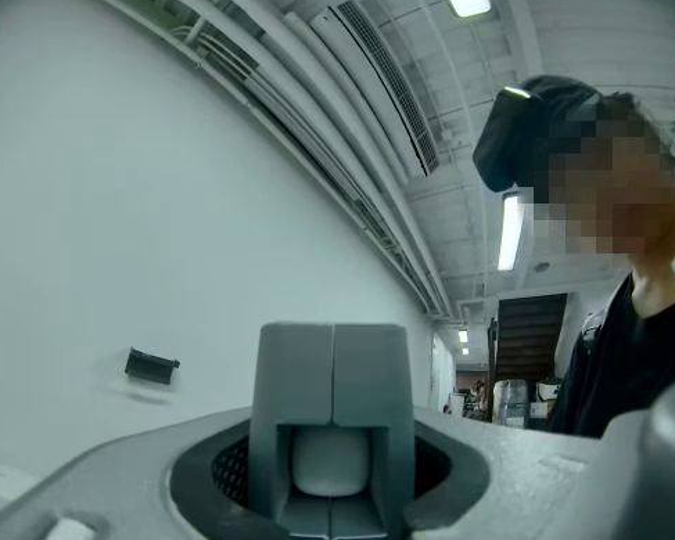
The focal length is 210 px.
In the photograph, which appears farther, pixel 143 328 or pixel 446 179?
pixel 446 179

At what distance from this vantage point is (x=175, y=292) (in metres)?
0.688

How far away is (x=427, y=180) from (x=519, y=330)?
3384 mm

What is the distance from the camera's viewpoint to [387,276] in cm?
243.8

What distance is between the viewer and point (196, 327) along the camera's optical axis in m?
0.723

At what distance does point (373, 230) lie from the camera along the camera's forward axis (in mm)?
2131

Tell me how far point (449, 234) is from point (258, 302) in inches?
89.67

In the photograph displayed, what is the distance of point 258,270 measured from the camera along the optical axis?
3.406 feet

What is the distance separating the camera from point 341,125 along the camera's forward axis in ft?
4.088

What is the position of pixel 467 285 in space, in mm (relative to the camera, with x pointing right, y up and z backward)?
(2169, -221, -3169)

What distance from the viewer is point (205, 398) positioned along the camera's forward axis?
66.7cm

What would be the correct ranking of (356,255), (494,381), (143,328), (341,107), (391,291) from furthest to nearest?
1. (494,381)
2. (391,291)
3. (356,255)
4. (341,107)
5. (143,328)

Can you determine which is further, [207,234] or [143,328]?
[207,234]

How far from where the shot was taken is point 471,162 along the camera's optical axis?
1537mm

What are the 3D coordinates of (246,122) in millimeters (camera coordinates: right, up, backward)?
(-557, 943, -1128)

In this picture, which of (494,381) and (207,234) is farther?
(494,381)

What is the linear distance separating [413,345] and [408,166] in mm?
2466

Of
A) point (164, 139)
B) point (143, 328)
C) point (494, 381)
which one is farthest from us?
point (494, 381)

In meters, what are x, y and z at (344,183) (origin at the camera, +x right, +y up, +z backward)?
(0.059, 0.720, -1.694)

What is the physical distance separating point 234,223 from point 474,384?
629.8cm

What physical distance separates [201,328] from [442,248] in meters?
2.712

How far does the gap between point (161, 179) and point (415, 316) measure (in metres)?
3.340

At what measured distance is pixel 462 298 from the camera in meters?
3.543
